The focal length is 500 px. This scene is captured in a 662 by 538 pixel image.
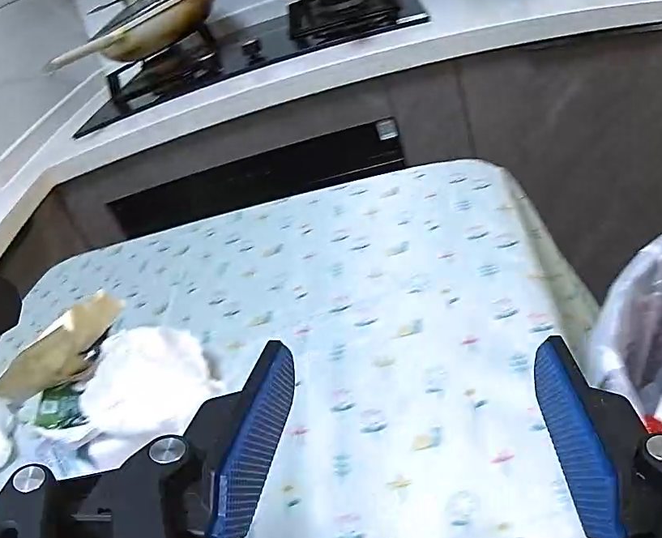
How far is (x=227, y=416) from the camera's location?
0.09 m

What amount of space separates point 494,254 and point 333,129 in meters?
0.49

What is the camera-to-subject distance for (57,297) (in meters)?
0.62

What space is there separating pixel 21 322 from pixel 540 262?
0.66 meters

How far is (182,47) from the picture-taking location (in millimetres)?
1033

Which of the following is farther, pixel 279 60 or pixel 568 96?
pixel 279 60

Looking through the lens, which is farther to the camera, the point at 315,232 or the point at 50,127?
the point at 50,127

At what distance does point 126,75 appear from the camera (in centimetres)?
114.2

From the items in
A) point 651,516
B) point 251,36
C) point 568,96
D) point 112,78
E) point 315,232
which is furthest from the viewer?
point 251,36

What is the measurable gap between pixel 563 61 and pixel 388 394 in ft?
2.16

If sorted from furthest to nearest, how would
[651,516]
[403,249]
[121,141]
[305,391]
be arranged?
1. [121,141]
2. [403,249]
3. [305,391]
4. [651,516]

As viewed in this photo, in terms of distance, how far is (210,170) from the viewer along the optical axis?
0.88 metres

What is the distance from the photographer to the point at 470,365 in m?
0.33

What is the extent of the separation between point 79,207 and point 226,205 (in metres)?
0.32

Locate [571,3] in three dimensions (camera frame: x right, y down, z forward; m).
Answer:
(0.389, -0.442, 0.681)

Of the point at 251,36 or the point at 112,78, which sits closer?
the point at 112,78

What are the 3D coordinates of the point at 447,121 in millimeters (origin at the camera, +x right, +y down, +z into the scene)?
(192, -246, 801)

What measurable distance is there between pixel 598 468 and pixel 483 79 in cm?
78.0

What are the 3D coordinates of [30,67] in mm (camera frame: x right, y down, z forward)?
(-761, -460, 1001)

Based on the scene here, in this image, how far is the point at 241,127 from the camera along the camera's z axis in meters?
0.82

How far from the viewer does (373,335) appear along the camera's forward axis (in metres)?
0.38

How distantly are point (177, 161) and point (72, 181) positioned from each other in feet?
0.79

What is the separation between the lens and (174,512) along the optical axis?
0.232ft
